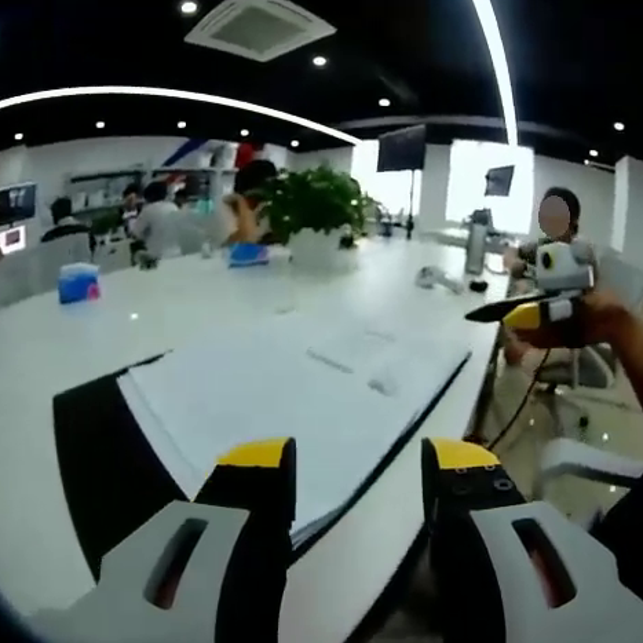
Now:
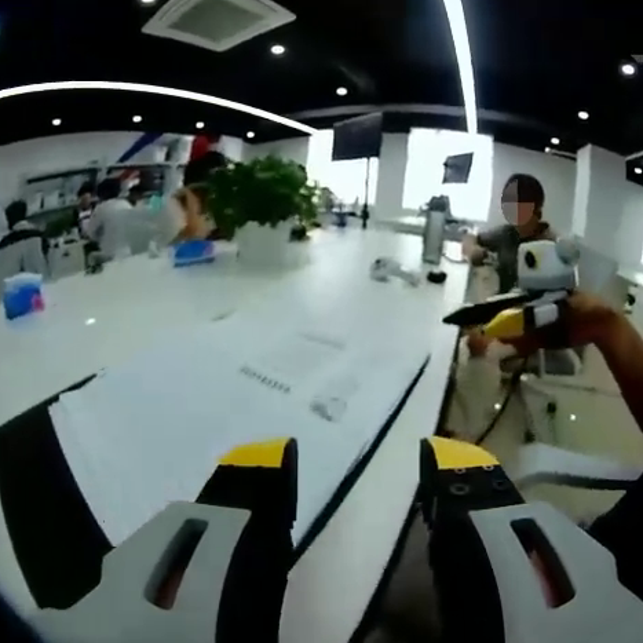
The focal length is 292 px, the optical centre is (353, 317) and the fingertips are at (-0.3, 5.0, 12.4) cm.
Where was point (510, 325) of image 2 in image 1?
[526, 318]
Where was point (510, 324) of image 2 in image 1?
[526, 317]
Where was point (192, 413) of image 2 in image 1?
[256, 391]
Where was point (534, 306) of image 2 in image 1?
[549, 302]
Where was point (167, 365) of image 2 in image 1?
[232, 350]
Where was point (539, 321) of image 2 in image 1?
[553, 316]
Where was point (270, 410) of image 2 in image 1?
[323, 397]
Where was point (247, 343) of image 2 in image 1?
[302, 337]
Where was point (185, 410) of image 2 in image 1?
[250, 388]
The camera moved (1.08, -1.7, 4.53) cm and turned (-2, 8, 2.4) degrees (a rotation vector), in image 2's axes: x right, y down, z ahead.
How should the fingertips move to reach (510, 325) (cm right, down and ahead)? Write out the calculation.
Match in image 1: (526, 318)
Lens distortion: too large to triangulate
Depth by eye ≈ 27.3 cm
Right of the camera ≈ 16.4 cm
Down from the camera ≈ 0.8 cm
From the fingertips = (right, down, depth) - fingertips = (16.4, 0.8, 27.3) - (-0.3, 5.0, 12.4) = (16.7, -4.2, 14.9) cm
Between the fingers? no
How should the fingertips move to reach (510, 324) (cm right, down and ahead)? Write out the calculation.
Match in image 1: (526, 317)
Lens distortion: too large to triangulate
Depth by eye ≈ 27.3 cm
Right of the camera ≈ 16.4 cm
Down from the camera ≈ 0.7 cm
From the fingertips = (right, down, depth) - fingertips = (16.4, 0.7, 27.3) - (-0.3, 5.0, 12.4) = (16.7, -4.3, 14.9) cm
Between the fingers? no
